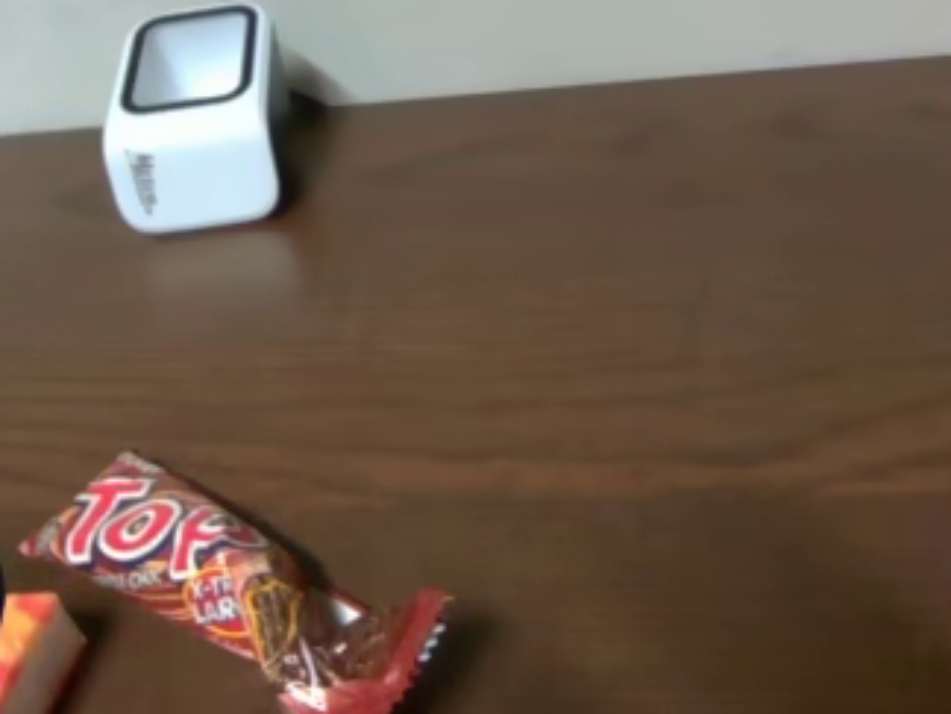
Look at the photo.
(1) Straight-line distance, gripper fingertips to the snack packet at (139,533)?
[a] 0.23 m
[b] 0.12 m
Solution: [a] 0.23 m
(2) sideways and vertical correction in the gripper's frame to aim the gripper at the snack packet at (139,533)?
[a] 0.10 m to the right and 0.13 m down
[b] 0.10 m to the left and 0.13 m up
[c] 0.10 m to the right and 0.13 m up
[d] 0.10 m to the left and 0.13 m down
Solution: [d] 0.10 m to the left and 0.13 m down
